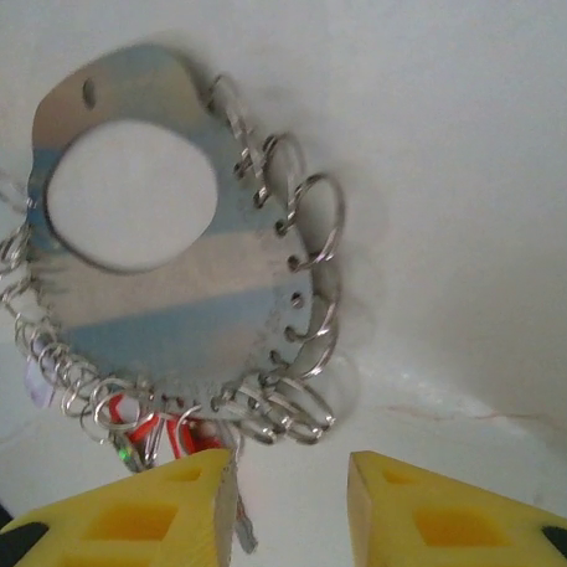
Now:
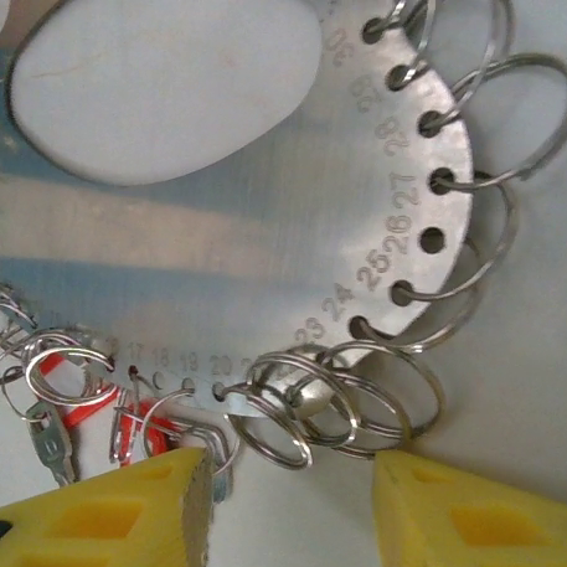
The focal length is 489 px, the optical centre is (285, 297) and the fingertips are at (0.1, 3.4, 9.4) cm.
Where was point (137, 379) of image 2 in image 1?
[167, 403]
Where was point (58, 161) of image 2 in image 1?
[89, 258]
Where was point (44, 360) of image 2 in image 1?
[111, 398]
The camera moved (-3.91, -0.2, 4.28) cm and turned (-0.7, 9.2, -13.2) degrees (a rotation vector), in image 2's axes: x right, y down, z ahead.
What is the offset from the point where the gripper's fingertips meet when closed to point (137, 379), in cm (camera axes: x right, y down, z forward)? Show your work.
Same point in image 1: (167, 403)
Lens distortion: small
With the camera's turn undone = (167, 403) rotated by (0.7, -9.2, 13.2) degrees = (59, 362)
Disparity in x = 59 - 137 = -78 px
Pixels from centre = 59 - 285 = -226 px
Depth = (focal length * move right - pixels from centre * move ahead) / disparity = (489 * (-3.91) - (-226) * 4.28) / (-78) = (-1911.99 - (-967.28)) / (-78) = -944.71 / (-78) = 12.1 cm
Right of the camera = (x - centre x) * depth / focal length = (137 - 285) * 12.1 / 489 = -3.7 cm
Down from the camera = (y - centre y) * depth / focal length = (379 - 297) * 12.1 / 489 = 2.0 cm
Offset = (right, down, depth) - fingertips = (-3.7, 2.0, 12.1) - (0.1, 3.4, 9.4) = (-3.8, -1.4, 2.7) cm
Between the fingers? no
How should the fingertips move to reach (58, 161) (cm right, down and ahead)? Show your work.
Same point in image 1: (89, 258)
Lens distortion: small
With the camera's turn undone = (89, 258) rotated by (0.7, -9.2, 13.2) degrees = (8, 192)
Disparity in x = 8 - 58 = -50 px
Pixels from centre = 8 - 285 = -277 px
Depth = (focal length * move right - pixels from centre * move ahead) / disparity = (489 * (-3.91) - (-277) * 4.28) / (-50) = (-1911.99 - (-1185.56)) / (-50) = -726.43 / (-50) = 14.5 cm
Right of the camera = (x - centre x) * depth / focal length = (58 - 285) * 14.5 / 489 = -6.7 cm
Down from the camera = (y - centre y) * depth / focal length = (161 - 297) * 14.5 / 489 = -4.0 cm
Offset = (right, down, depth) - fingertips = (-6.7, -4.0, 14.5) - (0.1, 3.4, 9.4) = (-6.8, -7.4, 5.1) cm
Between the fingers? no
